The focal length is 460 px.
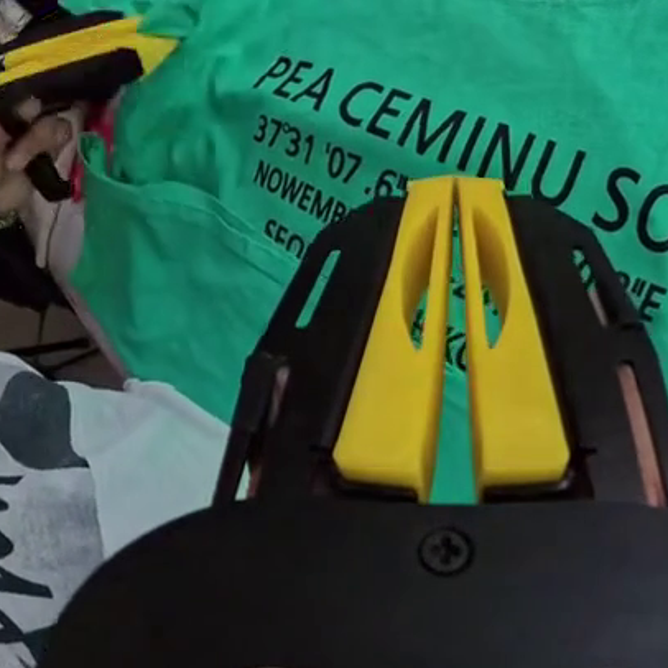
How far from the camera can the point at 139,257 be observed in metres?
0.441

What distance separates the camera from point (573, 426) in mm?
65

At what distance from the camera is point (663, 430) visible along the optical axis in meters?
0.060

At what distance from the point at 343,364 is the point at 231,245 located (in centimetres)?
31.1

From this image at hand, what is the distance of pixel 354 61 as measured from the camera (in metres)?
0.299

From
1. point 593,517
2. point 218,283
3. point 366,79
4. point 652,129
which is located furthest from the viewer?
point 218,283

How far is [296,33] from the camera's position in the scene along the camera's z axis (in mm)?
323

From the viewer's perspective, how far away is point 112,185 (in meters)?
0.449

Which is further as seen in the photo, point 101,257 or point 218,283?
point 101,257

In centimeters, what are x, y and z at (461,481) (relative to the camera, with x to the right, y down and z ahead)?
(7.5, 9.5, 28.3)

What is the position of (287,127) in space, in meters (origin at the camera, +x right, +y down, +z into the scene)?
(-0.040, -0.153, 0.328)

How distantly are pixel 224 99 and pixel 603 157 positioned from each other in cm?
30.7

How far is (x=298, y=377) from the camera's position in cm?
7.9

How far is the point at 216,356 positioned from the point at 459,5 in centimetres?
33.4

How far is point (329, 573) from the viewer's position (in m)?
0.054

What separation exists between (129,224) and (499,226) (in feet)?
1.433

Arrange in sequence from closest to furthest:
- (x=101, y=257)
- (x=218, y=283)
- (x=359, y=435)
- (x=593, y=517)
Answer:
1. (x=593, y=517)
2. (x=359, y=435)
3. (x=218, y=283)
4. (x=101, y=257)

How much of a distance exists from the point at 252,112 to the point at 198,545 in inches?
14.03

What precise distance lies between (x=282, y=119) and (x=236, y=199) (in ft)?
0.250

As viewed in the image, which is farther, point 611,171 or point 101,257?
point 101,257

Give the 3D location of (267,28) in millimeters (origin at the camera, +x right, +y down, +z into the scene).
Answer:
(-68, -252, 337)

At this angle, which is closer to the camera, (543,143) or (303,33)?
(543,143)

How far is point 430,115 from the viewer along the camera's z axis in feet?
0.890
